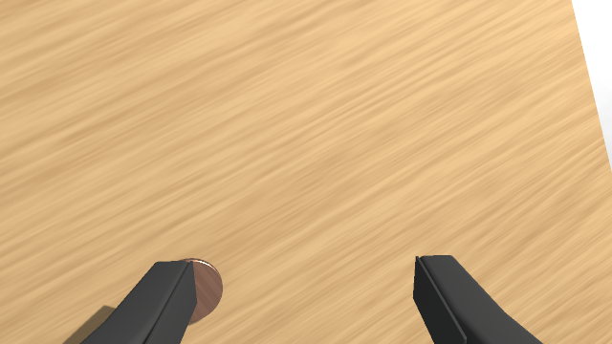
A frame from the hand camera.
What's the depth of the surface at (269, 193) in this frame? Don't use digits. -> twelve centimetres
how far away is the surface at (355, 329) from the camera in this shot
Don't use digits. -> fourteen centimetres
Camera distance of the surface at (187, 122)? Don't use digits. -> eleven centimetres
Is the surface at (294, 210) in front of the surface at (566, 257), as seen from the camera? (yes/no) -> yes
What's the distance from my viewpoint to the surface at (120, 6)? Don't use digits. -> ten centimetres
